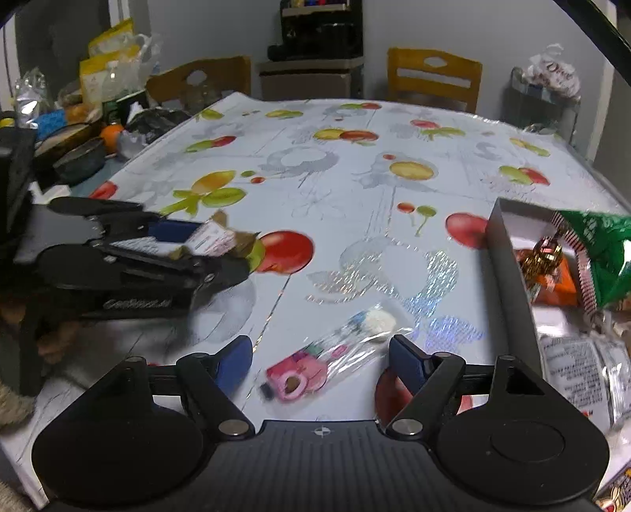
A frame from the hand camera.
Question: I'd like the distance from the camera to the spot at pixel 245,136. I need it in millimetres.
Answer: 454 mm

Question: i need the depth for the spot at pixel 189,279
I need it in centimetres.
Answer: 14.8 cm

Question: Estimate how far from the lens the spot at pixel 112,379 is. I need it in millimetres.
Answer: 67 mm

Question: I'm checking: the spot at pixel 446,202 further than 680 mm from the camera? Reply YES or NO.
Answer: NO

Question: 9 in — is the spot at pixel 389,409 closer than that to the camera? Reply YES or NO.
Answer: YES

